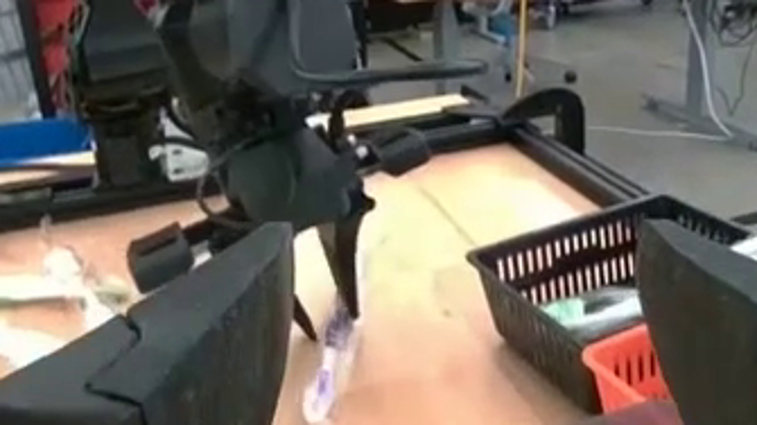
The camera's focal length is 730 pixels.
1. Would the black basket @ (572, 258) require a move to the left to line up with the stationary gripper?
Yep
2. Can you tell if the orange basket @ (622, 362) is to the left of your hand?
Nope
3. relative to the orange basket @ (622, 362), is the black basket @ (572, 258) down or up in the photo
Up
